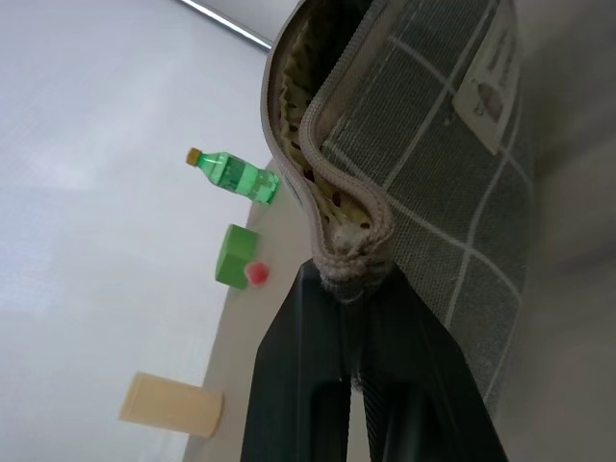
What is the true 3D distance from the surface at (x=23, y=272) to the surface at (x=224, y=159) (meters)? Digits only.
0.459

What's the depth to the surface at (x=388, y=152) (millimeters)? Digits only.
112

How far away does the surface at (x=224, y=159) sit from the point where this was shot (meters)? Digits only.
0.643

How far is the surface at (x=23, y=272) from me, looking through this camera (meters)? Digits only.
0.720

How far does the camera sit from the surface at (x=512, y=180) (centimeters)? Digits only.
14.3

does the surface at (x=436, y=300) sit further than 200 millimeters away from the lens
No.

